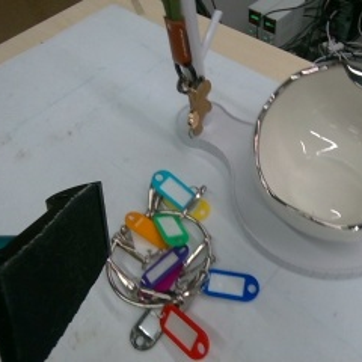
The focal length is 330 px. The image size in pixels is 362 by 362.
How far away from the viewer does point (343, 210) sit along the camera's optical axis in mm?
256

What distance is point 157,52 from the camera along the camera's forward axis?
455mm

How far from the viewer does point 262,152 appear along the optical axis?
0.785 ft

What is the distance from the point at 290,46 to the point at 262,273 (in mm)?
1395

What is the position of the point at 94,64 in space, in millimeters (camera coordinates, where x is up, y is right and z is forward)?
(157, -114, 460)

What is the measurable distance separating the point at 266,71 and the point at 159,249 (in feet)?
0.913

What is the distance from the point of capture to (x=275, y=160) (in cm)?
25.5

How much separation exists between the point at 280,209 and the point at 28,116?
1.087 feet

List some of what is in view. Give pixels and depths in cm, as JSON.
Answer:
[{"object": "brass key", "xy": [196, 107], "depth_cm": 30.1}, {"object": "bowl", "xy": [346, 151], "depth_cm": 26.9}, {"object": "key tags", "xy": [167, 255], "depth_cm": 27.1}]

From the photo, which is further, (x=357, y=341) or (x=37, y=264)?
(x=357, y=341)

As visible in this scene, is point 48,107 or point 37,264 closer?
point 37,264

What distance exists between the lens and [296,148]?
0.888ft

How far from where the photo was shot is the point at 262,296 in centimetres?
25.2

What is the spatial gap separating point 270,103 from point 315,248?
0.396ft

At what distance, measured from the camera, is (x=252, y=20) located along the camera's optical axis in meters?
1.397

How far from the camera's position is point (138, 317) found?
26.2 cm

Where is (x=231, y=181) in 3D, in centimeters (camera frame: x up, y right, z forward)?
(-0.1, 4.8, 30.1)

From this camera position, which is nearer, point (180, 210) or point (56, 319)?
point (56, 319)
